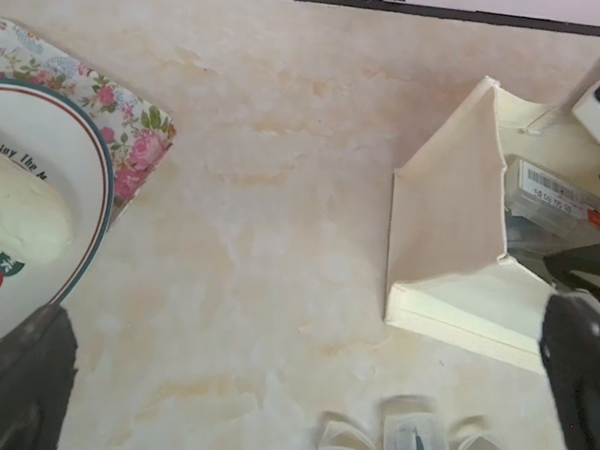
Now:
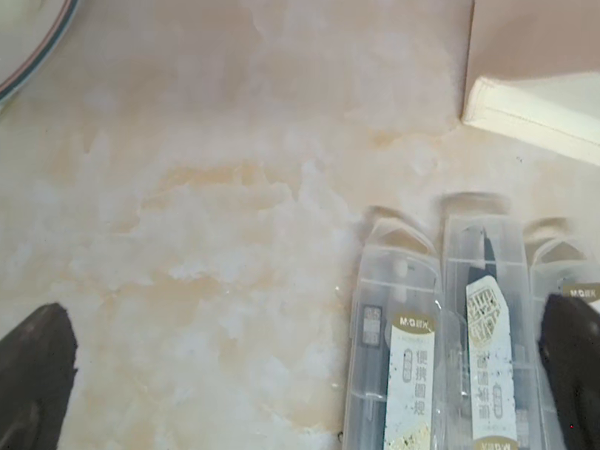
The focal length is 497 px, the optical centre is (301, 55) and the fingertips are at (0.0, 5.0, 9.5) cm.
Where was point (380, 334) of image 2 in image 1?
out of view
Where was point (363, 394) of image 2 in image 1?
out of view
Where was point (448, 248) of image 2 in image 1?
[387, 447]
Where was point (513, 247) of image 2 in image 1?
[440, 443]
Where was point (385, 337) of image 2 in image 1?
out of view
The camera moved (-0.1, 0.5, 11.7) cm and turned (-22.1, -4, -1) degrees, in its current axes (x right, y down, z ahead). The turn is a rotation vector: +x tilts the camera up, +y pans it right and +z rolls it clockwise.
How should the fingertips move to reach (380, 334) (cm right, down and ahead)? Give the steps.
Same point in image 1: out of view, so can't triangulate
Depth ~ 23.7 cm
Right of the camera ~ 3.8 cm
Down from the camera ~ 12.5 cm
From the fingertips = (right, down, depth) - fingertips = (3.8, 12.5, 23.7) - (0.0, 5.0, 9.5) = (3.8, 7.5, 14.2) cm
Between the fingers? no
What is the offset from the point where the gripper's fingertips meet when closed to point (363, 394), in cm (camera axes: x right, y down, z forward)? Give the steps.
Same point in image 1: out of view, so can't triangulate
Depth ~ 23.1 cm
Right of the camera ~ 2.9 cm
Down from the camera ~ 14.8 cm
From the fingertips = (right, down, depth) - fingertips = (2.9, 14.8, 23.1) - (0.0, 5.0, 9.5) = (2.9, 9.8, 13.6) cm
Between the fingers? no
